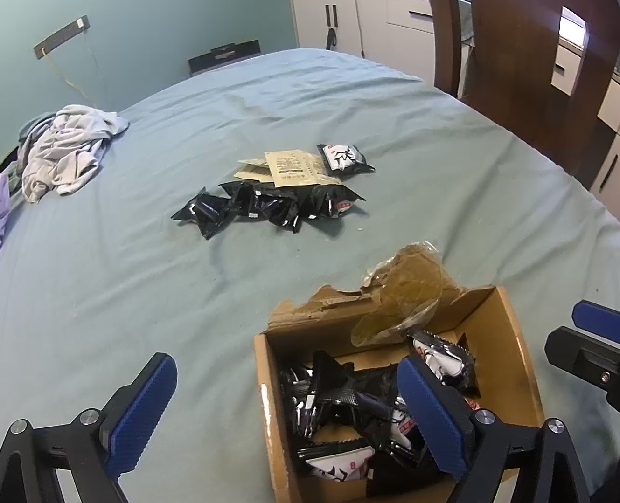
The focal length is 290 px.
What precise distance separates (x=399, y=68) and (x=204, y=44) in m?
1.089

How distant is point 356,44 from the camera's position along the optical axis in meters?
1.180

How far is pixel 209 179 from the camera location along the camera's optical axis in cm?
35.9

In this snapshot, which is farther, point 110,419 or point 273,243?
point 273,243

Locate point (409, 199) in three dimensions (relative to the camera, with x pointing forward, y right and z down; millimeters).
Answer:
(314, 115, -61)

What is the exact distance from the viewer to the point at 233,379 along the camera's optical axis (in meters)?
0.202

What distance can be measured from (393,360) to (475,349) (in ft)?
0.229

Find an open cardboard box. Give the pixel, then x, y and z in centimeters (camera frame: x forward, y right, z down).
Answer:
[519,353], at (15.3, 15.0, 6.7)

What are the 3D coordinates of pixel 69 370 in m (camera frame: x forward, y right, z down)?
(0.198, -0.245, 0.118)

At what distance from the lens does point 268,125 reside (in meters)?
0.439

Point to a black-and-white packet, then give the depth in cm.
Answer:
(344, 157), 34.3 cm

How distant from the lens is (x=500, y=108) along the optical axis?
0.474 m

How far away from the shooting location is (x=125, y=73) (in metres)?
1.150

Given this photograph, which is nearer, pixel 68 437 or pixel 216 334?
pixel 68 437

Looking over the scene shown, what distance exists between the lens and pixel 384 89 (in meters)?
0.521

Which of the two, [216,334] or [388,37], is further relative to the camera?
[388,37]

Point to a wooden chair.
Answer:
(524,31)

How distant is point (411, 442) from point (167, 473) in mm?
180

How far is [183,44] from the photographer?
121.4 centimetres

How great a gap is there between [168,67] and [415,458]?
6.105 feet
